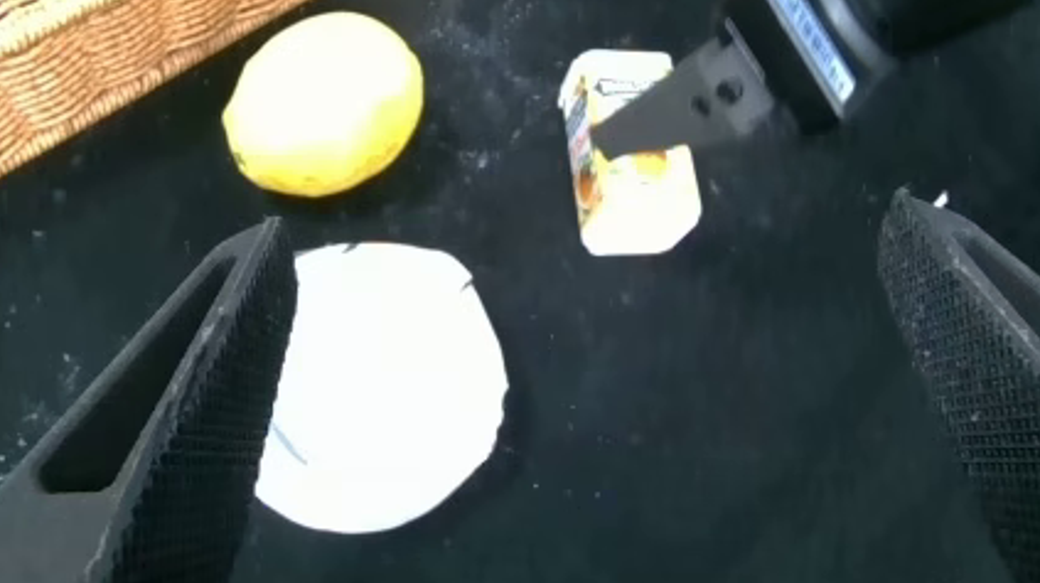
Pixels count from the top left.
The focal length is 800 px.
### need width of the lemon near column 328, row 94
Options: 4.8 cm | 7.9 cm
7.9 cm

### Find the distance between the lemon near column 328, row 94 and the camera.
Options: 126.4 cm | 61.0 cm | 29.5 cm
29.5 cm

